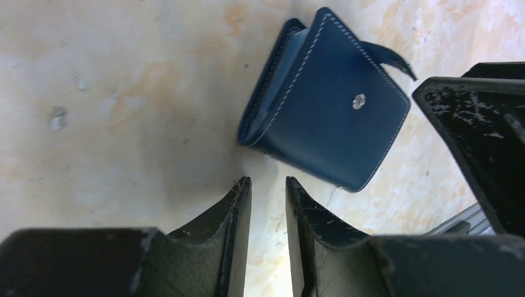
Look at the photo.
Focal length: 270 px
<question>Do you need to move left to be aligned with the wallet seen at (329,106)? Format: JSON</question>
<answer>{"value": false}</answer>
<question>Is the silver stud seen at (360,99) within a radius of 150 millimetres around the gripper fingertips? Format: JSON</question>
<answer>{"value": true}</answer>
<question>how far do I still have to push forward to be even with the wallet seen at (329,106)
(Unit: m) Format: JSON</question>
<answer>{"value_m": 0.028}</answer>
